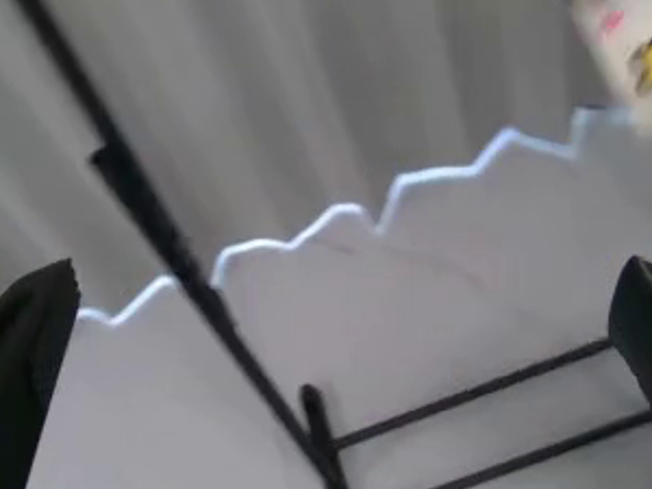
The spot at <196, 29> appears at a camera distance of 47 inches.
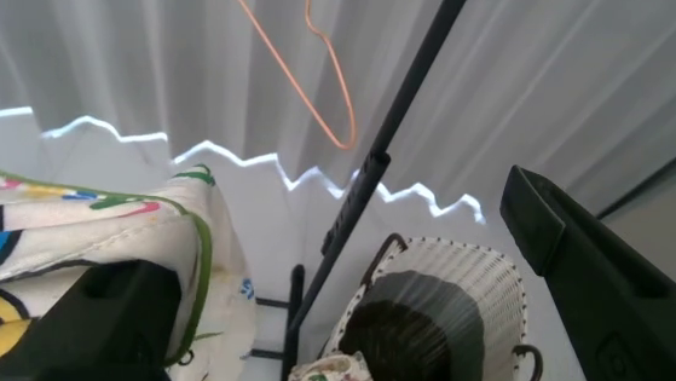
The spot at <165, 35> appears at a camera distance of 40 inches.
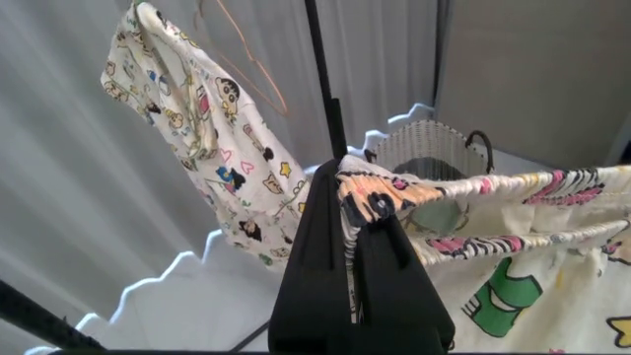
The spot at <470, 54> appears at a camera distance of 58 inches.
